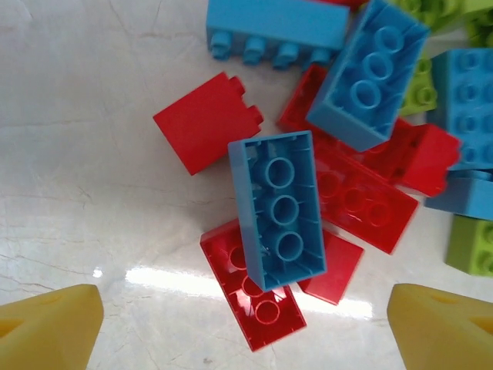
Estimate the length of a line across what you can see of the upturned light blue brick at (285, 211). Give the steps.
Real size ≈ 3.4 cm
Opposite edges: (239, 217), (318, 207)
Apparent size = √((318 - 239)² + (217 - 207)²) = 80 px
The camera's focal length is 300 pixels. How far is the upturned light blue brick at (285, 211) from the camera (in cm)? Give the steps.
Distance = focal length × real size / apparent size = 300 × 3.4 / 80 = 12.8 cm
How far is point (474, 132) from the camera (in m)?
0.158
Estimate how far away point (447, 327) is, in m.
0.068
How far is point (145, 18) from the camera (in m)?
0.159
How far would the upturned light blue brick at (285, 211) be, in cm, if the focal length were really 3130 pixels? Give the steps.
Distance = focal length × real size / apparent size = 3130 × 3.4 / 80 = 133.0 cm
